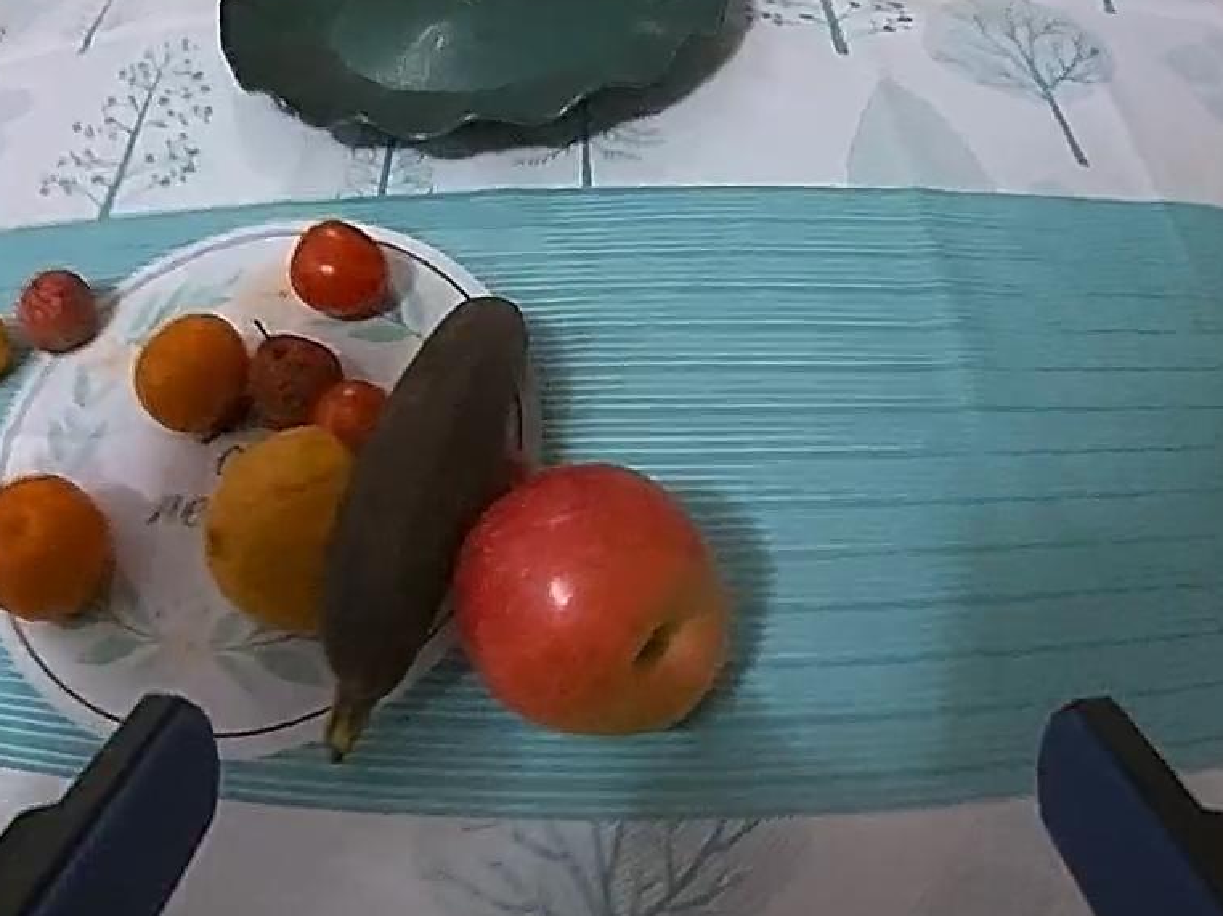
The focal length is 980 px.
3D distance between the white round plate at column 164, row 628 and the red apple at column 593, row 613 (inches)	6
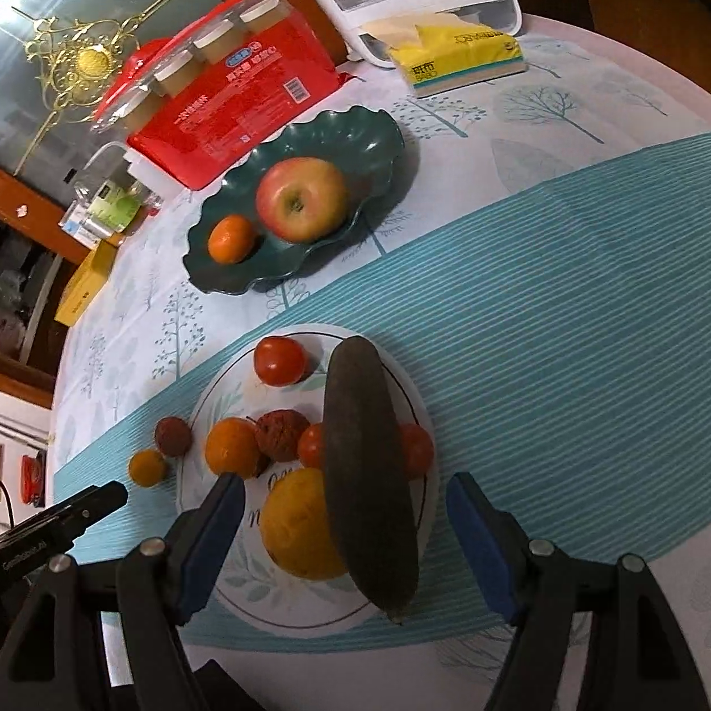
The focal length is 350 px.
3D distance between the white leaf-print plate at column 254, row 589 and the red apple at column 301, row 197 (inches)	10
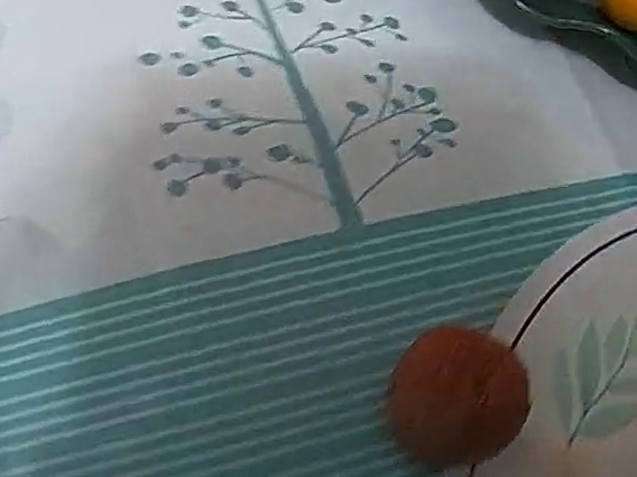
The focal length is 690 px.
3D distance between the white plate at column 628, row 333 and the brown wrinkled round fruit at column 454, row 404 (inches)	3
